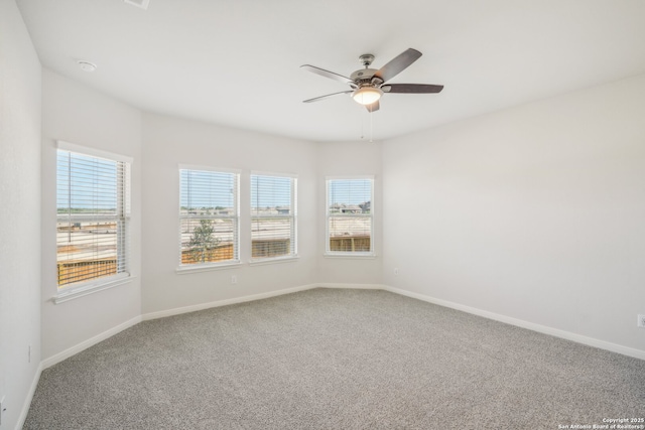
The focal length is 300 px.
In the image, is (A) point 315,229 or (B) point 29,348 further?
(A) point 315,229

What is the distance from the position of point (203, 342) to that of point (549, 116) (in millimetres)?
4670

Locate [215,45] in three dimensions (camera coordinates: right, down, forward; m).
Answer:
(-0.85, -1.34, 2.41)

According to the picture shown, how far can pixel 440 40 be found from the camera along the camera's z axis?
234 centimetres

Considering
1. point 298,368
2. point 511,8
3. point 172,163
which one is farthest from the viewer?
point 172,163

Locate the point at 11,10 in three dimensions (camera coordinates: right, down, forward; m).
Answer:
(-1.90, -1.25, 1.85)

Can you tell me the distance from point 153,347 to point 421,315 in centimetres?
328

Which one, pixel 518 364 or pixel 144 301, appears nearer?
pixel 518 364

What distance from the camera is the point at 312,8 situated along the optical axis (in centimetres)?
199

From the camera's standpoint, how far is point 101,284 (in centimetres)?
329

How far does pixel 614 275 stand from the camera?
309 centimetres

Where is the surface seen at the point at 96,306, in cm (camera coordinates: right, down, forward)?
(-243, 98, 326)

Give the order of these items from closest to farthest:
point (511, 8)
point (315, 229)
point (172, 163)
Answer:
1. point (511, 8)
2. point (172, 163)
3. point (315, 229)

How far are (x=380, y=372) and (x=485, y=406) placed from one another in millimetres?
827

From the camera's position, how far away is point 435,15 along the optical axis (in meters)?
2.05

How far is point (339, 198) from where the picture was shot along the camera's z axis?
18.6ft

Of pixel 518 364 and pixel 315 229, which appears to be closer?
pixel 518 364

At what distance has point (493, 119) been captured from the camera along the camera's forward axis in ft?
13.1

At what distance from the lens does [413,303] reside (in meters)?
4.71

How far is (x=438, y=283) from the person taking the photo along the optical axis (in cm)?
472

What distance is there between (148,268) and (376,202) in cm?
376

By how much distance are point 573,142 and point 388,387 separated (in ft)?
10.6

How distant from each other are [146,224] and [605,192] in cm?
528
